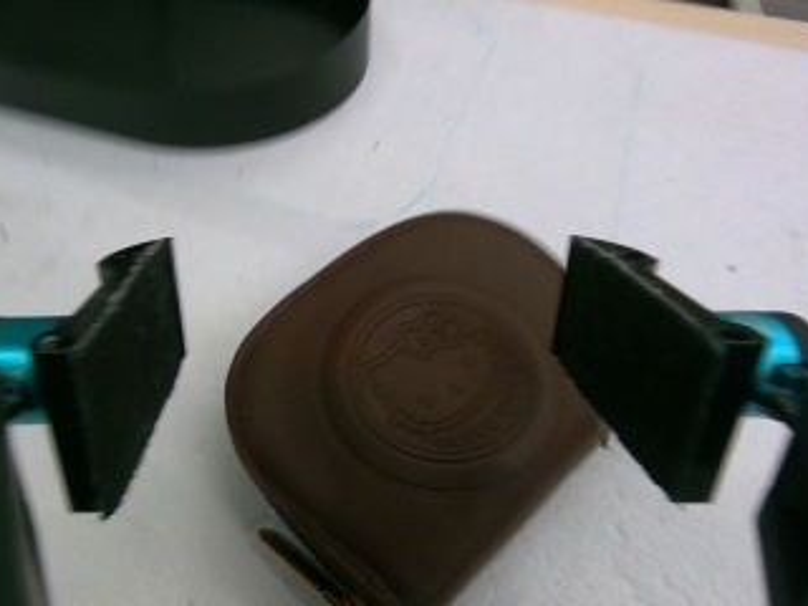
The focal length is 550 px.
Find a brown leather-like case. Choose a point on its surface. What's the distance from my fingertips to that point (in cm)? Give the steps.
Where the fingertips would meet: pixel (368, 334), depth: about 11.2 cm
Brown leather-like case: pixel (412, 420), depth: about 13.1 cm
Ahead = object depth - fingertip depth = 13.1 - 11.2 = 1.9 cm
Right of the fingertips: about 1.2 cm
Down from the fingertips: about 2.2 cm
Total distance = sqrt(ahead^2 + right^2 + down^2) = sqrt(1.9^2 + 1.2^2 + 2.2^2) = 3.1 cm
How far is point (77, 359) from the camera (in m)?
0.073
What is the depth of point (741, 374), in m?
0.074
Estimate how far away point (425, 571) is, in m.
0.115
